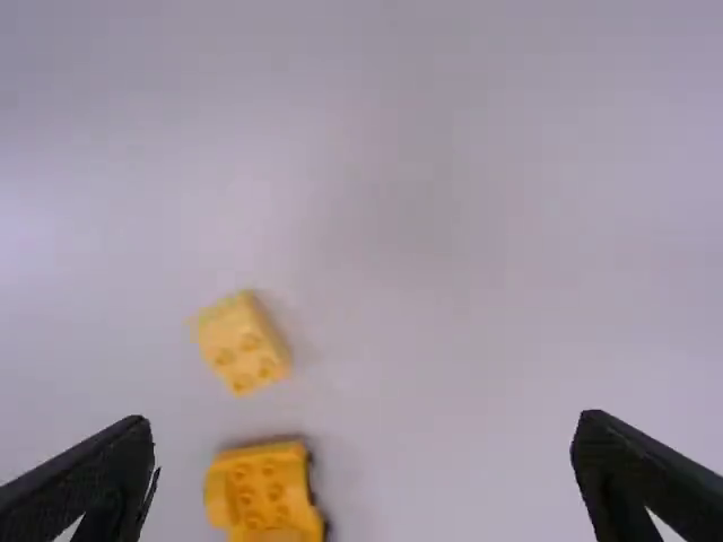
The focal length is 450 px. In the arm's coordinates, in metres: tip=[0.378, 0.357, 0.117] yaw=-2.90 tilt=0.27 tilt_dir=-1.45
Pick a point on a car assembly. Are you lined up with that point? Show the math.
Car assembly: at (267, 492)
Where the gripper would land: (357, 290)
Gap right in the picture ≈ -0.051 m
Gap up in the picture ≈ -0.108 m
Picture right, in the arm's axes = (cos(yaw), sin(yaw)) = (cos(-2.90), sin(-2.90)) = (-0.971, -0.239)
Picture up, in the arm's axes = (-sin(yaw), cos(yaw)) = (0.239, -0.971)
Move = gap right × picture right + gap up × picture up = -0.051 × (-0.971, -0.239) + (-0.108) × (0.239, -0.971) = (0.024, 0.117) m
New position = tip + move = (0.378, 0.357) + (0.024, 0.117) = (0.402, 0.474) m
Distance to move = √(0.024² + 0.117²) = 0.119 m
Lined up (within 0.02 m)? 0.119 ≥ 0.02, so no
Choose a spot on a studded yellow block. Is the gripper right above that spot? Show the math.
Studded yellow block: at (243, 342)
Where the gripper would land: (357, 290)
Gap right in the picture ≈ -0.058 m
Gap up in the picture ≈ -0.022 m
Picture right, in the arm's axes = (cos(yaw), sin(yaw)) = (cos(-2.90), sin(-2.90)) = (-0.971, -0.239)
Picture up, in the arm's axes = (-sin(yaw), cos(yaw)) = (0.239, -0.971)
Move = gap right × picture right + gap up × picture up = -0.058 × (-0.971, -0.239) + (-0.022) × (0.239, -0.971) = (0.051, 0.035) m
New position = tip + move = (0.378, 0.357) + (0.051, 0.035) = (0.429, 0.392) m
Distance to move = √(0.051² + 0.035²) = 0.062 m
Lined up (within 0.02 m)? 0.062 ≥ 0.02, so no
